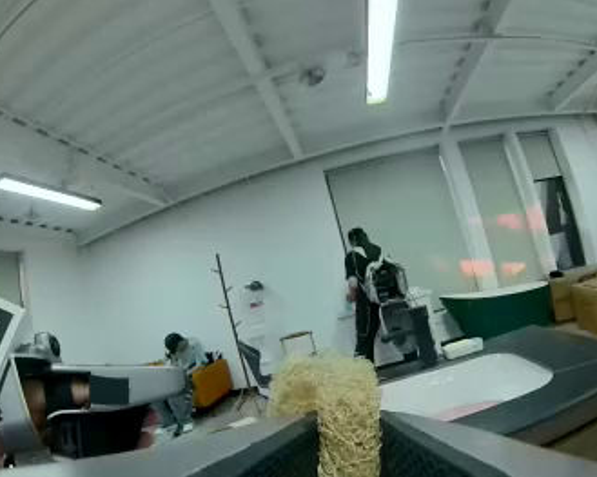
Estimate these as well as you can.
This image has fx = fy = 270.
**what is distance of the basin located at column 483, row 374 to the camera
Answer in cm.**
55.6 centimetres

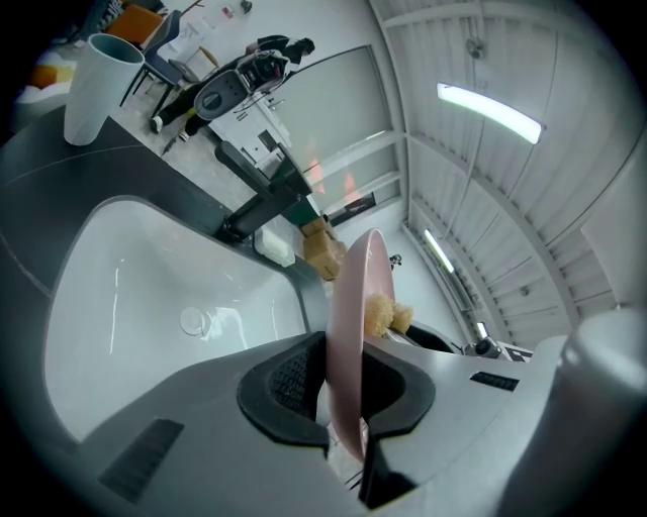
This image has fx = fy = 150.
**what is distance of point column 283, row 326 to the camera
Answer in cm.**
33.4 centimetres

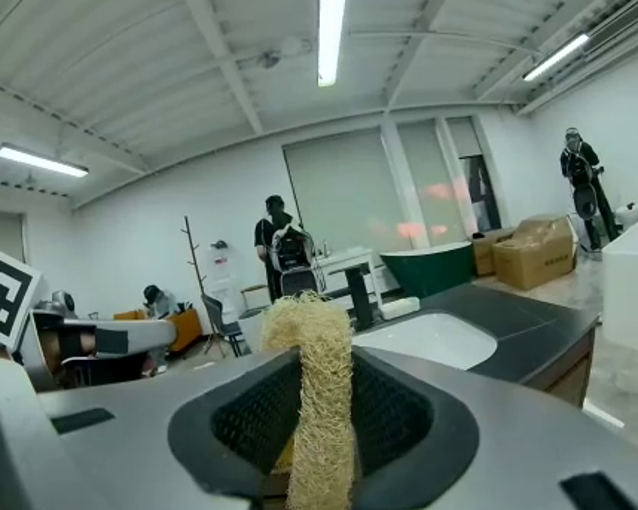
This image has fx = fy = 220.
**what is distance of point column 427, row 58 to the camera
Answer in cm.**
204.3 centimetres

